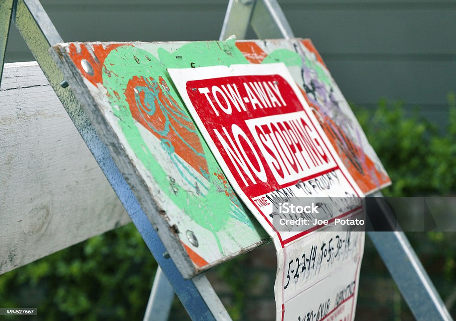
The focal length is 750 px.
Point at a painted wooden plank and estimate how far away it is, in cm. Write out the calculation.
Position in the image: (178, 144)
Opposite edges: (51, 51), (381, 185)
Size in the image = √((381 - 51)² + (185 - 51)²) = 356 px
Actual size ≈ 52.0 cm
Distance from the camera = focal length × actual size / size in the image = 750 × 52.0 / 356 = 109.6 cm
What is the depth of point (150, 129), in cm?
108.6
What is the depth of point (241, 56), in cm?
138.6
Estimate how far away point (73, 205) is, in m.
1.560
